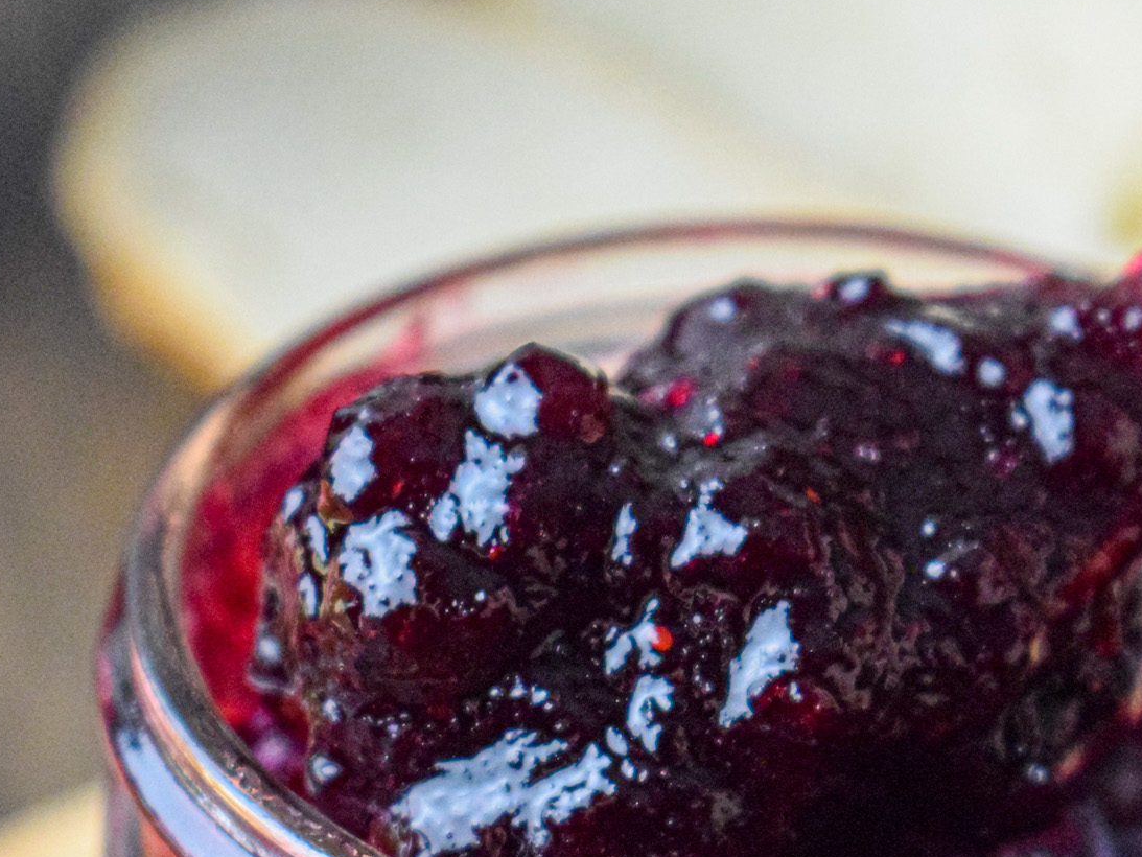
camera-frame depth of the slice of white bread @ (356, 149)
Maybe 10.6 inches.
